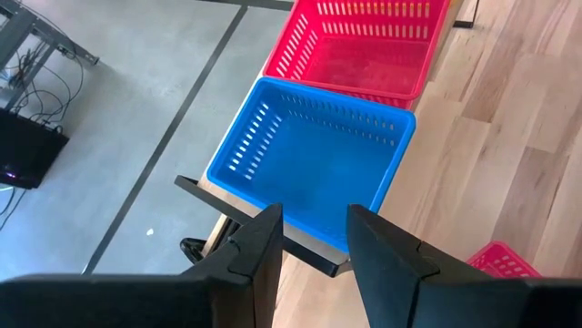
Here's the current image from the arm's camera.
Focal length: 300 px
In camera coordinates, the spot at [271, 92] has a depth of 0.301 meters.
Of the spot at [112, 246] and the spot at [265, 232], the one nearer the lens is the spot at [265, 232].
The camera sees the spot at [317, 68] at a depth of 0.364 meters.
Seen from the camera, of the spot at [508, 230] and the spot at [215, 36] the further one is the spot at [215, 36].
